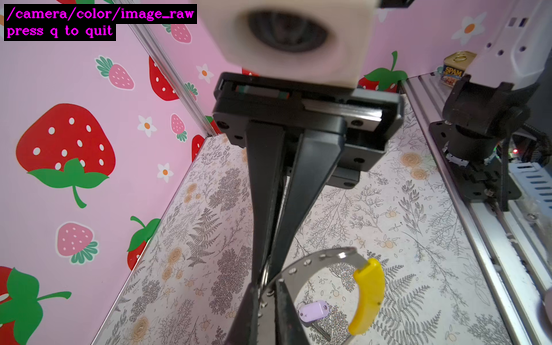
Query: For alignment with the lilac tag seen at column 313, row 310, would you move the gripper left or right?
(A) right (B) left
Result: A
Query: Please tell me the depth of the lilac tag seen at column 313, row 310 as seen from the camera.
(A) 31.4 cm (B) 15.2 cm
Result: A
